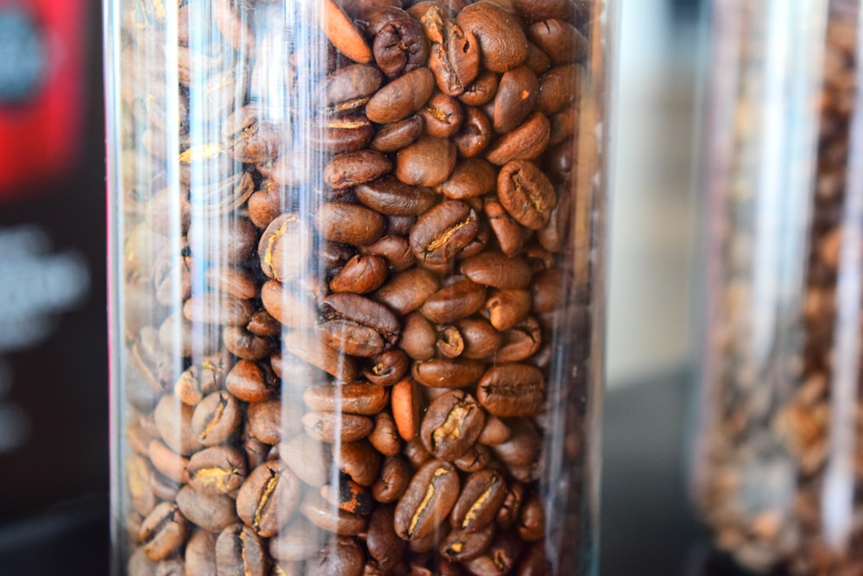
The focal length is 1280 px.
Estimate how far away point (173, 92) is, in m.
0.17
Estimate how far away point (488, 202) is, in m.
0.17
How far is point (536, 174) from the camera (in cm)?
17.0
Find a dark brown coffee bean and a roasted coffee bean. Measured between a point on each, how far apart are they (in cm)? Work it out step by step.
Dark brown coffee bean: pixel (450, 52), depth ≈ 16.0 cm
Roasted coffee bean: pixel (426, 500), depth ≈ 16.6 cm
Offset across the image ≈ 5.7 cm
Depth offset = 16.6 - 16.0 = 0.6 cm
Distance = sqrt(offset across the image^2 + depth offset^2) = sqrt(5.7^2 + 0.6^2) = 5.7 cm
